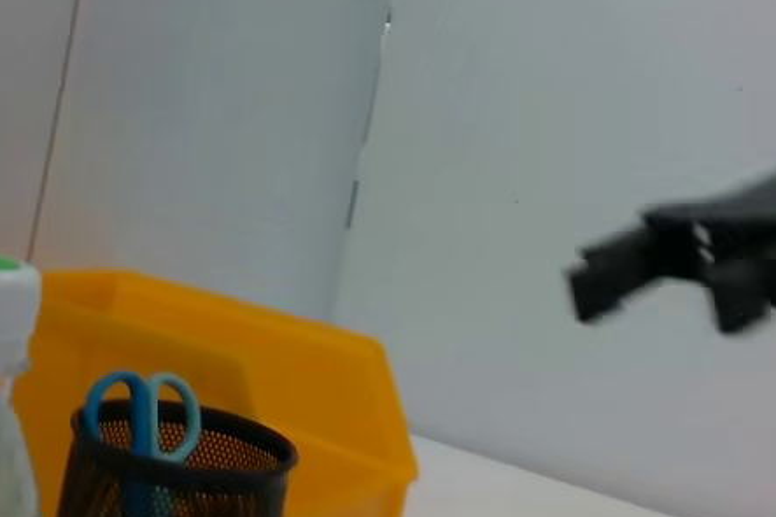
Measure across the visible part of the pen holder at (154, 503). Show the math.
Actual span ≈ 7.5 cm
Edges: (62, 494), (280, 516)
Apparent span = √((280 - 62)² + (516 - 494)²) = 219 px
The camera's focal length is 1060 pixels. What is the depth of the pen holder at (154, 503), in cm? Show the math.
Distance = focal length · actual span / apparent span = 1060 · 7.5 / 219 = 36.3 cm
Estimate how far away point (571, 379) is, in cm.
84.6
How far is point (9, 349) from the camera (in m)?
0.198
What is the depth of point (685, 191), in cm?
81.4
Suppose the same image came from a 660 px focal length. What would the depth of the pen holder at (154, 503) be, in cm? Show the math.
Distance = focal length · actual span / apparent span = 660 · 7.5 / 219 = 22.6 cm
